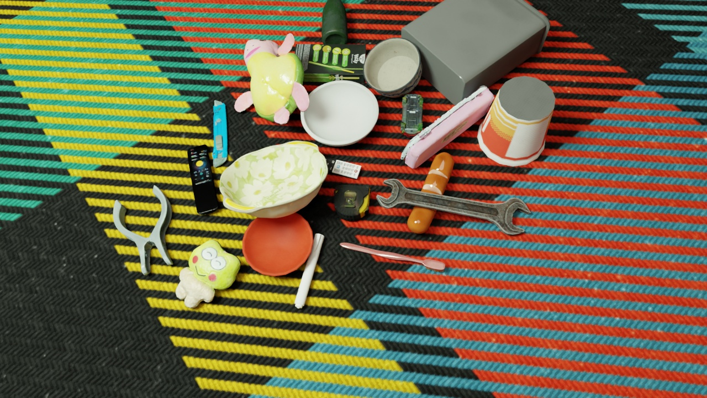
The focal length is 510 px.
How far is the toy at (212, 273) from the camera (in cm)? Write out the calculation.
Opposite edges: (230, 253), (187, 306)
True size across the line of sight ~ 11.6 cm
Apparent size = sqrt((230 - 187)**2 + (306 - 253)**2) = 68 px
Distance from the camera = focal length * true size / apparent size = 510 * 11.6 / 68 = 87.0 cm
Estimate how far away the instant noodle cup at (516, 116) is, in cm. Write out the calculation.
Opposite edges: (527, 76), (505, 165)
True size across the line of sight ~ 16.4 cm
Apparent size = sqrt((527 - 505)**2 + (165 - 76)**2) = 92 px
Distance from the camera = focal length * true size / apparent size = 510 * 16.4 / 92 = 90.9 cm
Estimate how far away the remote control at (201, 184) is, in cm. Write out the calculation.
Opposite edges: (195, 146), (208, 213)
True size across the line of sight ~ 12.9 cm
Apparent size = sqrt((208 - 195)**2 + (213 - 146)**2) = 68 px
Distance from the camera = focal length * true size / apparent size = 510 * 12.9 / 68 = 96.8 cm
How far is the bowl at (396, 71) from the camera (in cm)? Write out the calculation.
Opposite edges: (393, 38), (393, 97)
True size across the line of sight ~ 11.8 cm
Apparent size = 97 - 38 = 59 px
Distance from the camera = focal length * true size / apparent size = 510 * 11.8 / 59 = 102.0 cm
